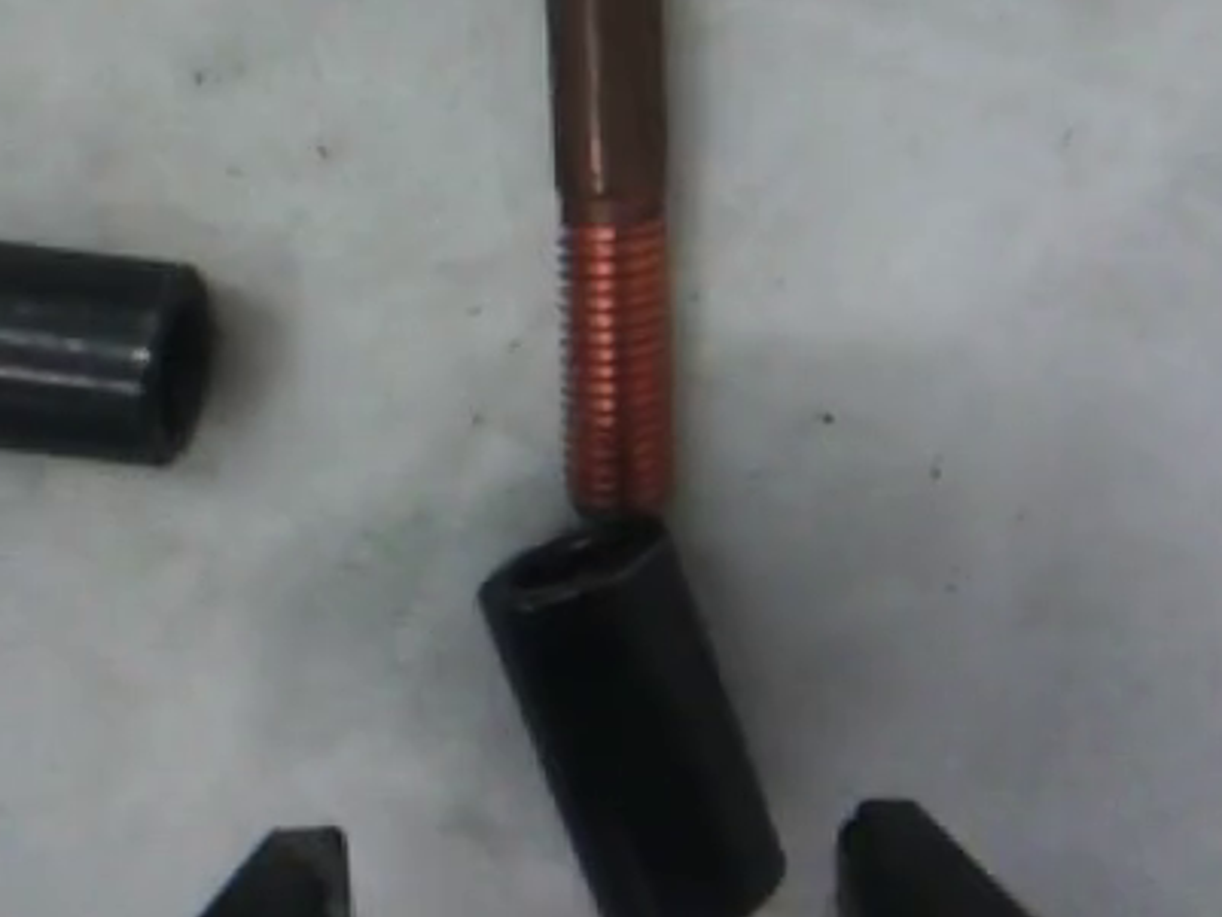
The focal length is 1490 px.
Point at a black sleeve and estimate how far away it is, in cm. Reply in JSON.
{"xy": [635, 726], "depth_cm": 13.1}
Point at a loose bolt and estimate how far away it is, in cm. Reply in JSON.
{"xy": [604, 169], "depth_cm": 12.7}
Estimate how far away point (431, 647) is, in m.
0.146
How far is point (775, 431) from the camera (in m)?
0.141
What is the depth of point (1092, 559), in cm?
14.3
